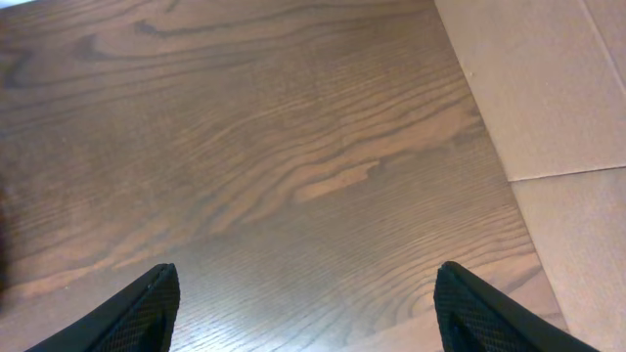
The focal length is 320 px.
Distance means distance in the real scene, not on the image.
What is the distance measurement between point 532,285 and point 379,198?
8.88 inches

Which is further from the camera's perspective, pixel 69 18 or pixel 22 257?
pixel 69 18

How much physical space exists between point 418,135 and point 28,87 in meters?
0.489

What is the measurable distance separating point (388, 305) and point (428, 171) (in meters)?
0.175

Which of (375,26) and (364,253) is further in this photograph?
(375,26)

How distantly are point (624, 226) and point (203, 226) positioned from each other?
0.425m

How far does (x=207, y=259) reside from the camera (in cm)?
37.8

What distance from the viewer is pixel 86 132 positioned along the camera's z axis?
1.259 feet

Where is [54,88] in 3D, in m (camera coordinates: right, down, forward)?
(-0.315, -0.106, 0.387)

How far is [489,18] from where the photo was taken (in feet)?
1.145

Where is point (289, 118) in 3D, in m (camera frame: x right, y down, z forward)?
(-0.027, -0.071, 0.403)

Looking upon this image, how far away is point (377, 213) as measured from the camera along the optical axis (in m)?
0.397

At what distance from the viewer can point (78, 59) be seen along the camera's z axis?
39.3 cm

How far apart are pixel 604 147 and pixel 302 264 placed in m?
0.318

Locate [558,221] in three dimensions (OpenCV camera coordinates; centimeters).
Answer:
(27.9, 5.3, 35.2)

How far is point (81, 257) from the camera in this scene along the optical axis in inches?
14.49

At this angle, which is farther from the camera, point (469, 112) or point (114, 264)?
point (469, 112)

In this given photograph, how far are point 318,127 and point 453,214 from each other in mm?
205

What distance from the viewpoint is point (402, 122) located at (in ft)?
1.352

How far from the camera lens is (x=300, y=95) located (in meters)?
0.407

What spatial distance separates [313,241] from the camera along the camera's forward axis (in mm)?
388
